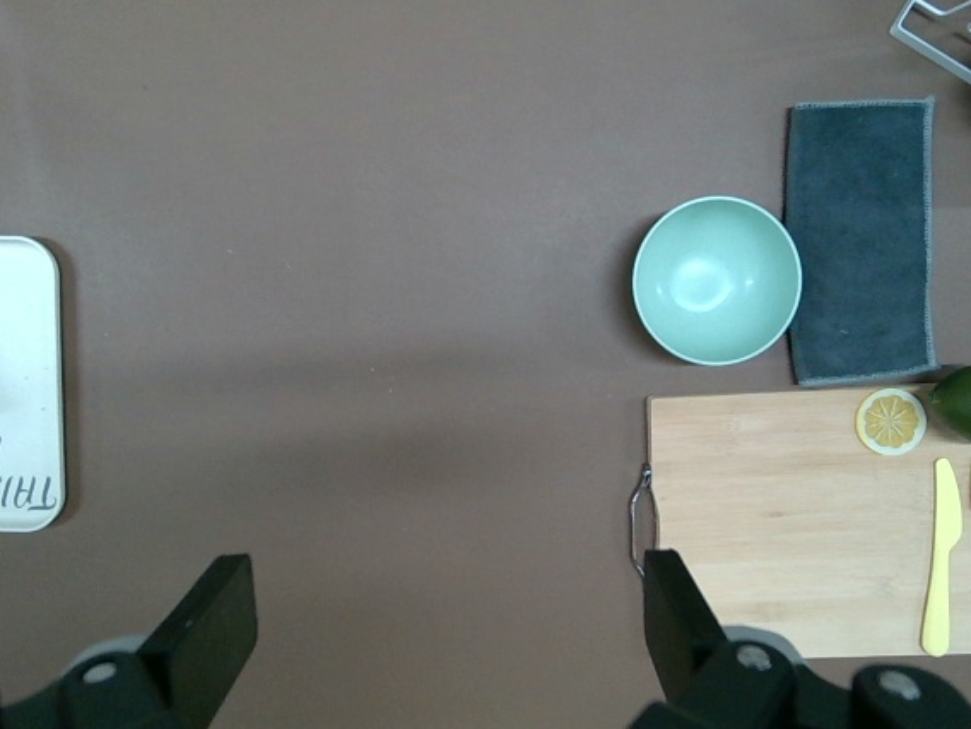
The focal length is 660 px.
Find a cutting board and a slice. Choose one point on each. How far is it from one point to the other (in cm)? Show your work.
Cutting board: pixel (800, 531), depth ≈ 56.9 cm
Slice: pixel (891, 420), depth ≈ 56.0 cm
Gap across the image ≈ 12.2 cm
Depth gap = 56.9 - 56.0 = 0.9 cm
Distance = sqrt(gap across the image^2 + depth gap^2) = sqrt(12.2^2 + 0.9^2) = 12.2 cm
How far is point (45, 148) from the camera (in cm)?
58.0
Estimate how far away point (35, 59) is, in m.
0.575
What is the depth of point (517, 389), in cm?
58.1
